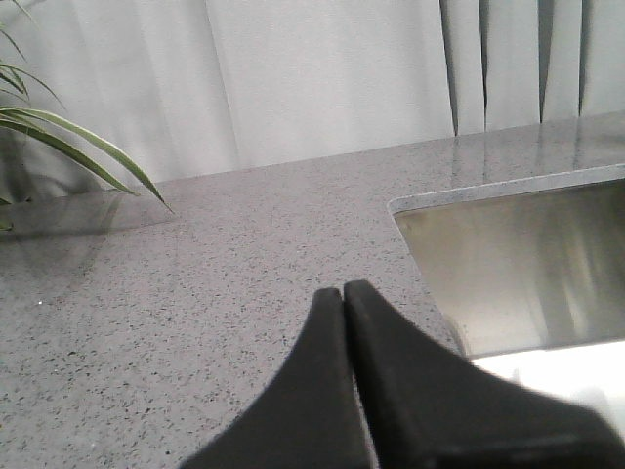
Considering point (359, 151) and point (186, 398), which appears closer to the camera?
point (186, 398)

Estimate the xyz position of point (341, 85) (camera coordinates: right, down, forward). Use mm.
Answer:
(50, -159, 602)

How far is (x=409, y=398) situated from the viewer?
6.2cm

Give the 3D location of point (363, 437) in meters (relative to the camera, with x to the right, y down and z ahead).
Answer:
(0.007, 0.024, 0.052)

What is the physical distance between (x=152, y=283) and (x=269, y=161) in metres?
0.288

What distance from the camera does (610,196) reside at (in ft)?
1.513

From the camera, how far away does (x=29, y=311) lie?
1.229 ft

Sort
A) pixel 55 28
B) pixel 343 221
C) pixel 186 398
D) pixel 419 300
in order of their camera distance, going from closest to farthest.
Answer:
1. pixel 186 398
2. pixel 419 300
3. pixel 343 221
4. pixel 55 28

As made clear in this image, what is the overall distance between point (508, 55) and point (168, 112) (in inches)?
16.76

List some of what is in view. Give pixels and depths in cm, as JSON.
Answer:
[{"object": "speckled grey worktop", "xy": [195, 292], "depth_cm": 36.2}, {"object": "steel sink basin", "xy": [508, 265], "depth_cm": 48.7}]

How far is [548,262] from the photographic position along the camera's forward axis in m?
0.489

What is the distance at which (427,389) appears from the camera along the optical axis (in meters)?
0.065

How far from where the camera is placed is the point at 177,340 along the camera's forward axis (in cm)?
31.0

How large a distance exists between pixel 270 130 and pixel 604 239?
1.280 ft

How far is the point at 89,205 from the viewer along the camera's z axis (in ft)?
1.872

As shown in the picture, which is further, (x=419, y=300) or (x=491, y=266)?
(x=491, y=266)

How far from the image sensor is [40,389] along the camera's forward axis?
285 mm

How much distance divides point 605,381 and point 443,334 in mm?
237
